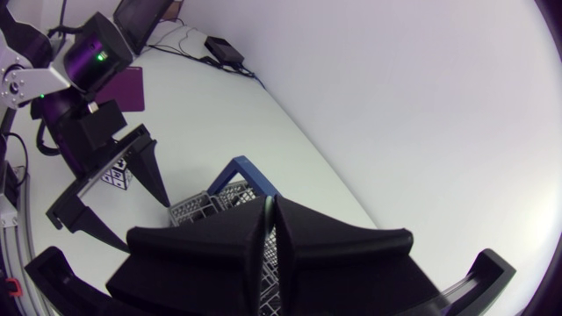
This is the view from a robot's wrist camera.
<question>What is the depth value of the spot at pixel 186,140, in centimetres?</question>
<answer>The depth is 46.2 cm.</answer>
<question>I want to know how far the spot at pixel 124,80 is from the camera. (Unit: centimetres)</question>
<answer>Maybe 46.3 cm.</answer>
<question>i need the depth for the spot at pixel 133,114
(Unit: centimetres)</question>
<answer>Looks like 41.4 cm.</answer>
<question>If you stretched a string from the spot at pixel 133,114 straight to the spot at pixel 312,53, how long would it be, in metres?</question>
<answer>roughly 0.651 m</answer>
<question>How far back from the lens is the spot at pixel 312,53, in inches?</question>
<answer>The depth is 27.8 in.</answer>
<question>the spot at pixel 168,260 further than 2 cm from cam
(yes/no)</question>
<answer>yes</answer>
